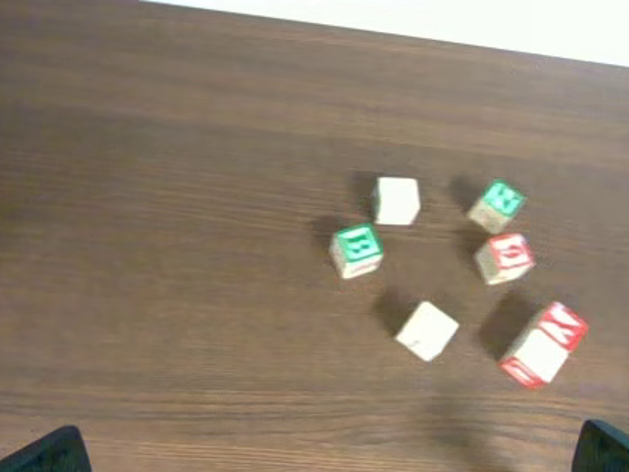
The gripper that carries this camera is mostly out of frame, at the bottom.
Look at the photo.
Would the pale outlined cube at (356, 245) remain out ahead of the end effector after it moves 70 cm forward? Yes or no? No
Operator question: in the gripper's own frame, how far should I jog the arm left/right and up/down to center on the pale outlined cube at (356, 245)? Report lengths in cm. Move 1.5 cm right and 8.0 cm down.
